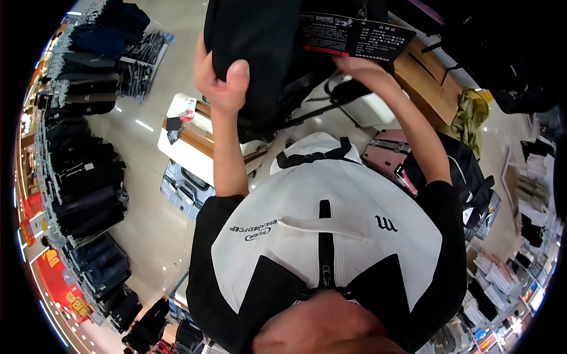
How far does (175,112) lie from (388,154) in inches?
46.64

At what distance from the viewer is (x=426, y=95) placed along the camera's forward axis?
753 mm

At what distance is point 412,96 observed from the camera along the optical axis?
0.806 m

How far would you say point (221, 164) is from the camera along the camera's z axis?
0.301 metres

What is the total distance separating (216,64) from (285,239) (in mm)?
207

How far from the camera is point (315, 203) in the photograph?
0.272 m

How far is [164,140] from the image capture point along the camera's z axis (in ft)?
2.481

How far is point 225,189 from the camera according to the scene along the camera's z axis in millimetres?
342

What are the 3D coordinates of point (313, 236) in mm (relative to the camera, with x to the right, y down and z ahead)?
(27, 65, 207)

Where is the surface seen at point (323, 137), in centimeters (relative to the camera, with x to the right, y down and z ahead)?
(11.4, -15.3, 61.5)

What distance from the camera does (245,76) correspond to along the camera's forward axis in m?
0.142

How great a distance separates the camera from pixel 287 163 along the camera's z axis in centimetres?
43.1

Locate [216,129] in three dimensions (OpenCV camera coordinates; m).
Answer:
(-0.110, -0.076, 0.245)

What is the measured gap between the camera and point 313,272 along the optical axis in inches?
6.64
